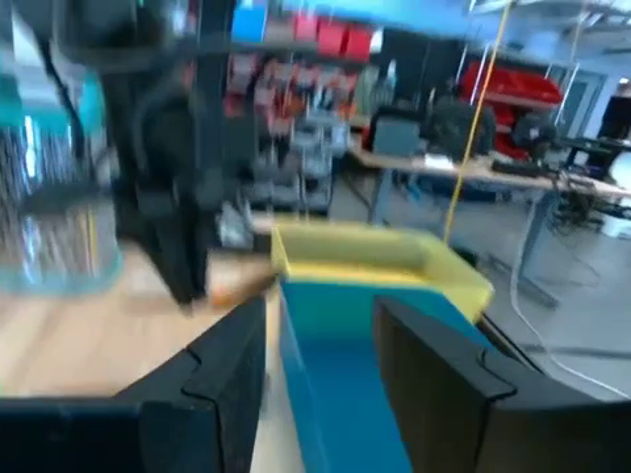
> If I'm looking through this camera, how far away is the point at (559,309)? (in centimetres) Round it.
288
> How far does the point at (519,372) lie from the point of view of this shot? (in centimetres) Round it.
7
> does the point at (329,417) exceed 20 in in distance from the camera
nope
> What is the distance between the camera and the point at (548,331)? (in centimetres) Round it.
255
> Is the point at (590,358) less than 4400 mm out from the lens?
yep
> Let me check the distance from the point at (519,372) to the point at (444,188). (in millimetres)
3696
